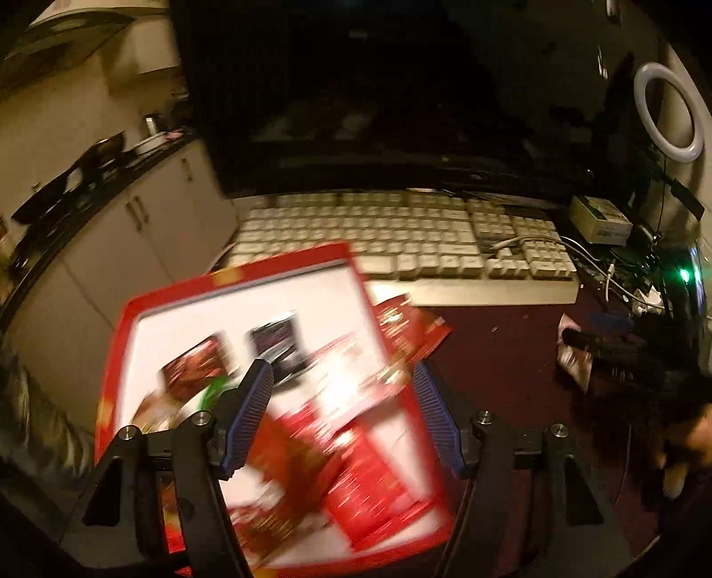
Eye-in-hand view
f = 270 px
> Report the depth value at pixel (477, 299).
26.6 centimeters
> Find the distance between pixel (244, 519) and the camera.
12.3 centimeters
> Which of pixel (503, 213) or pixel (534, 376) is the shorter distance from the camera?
pixel (534, 376)
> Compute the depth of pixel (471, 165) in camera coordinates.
30.3 centimeters
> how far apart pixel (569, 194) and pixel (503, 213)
14.6 centimeters
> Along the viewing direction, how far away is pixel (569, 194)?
30.1 centimeters
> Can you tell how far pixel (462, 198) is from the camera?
34.1 centimeters
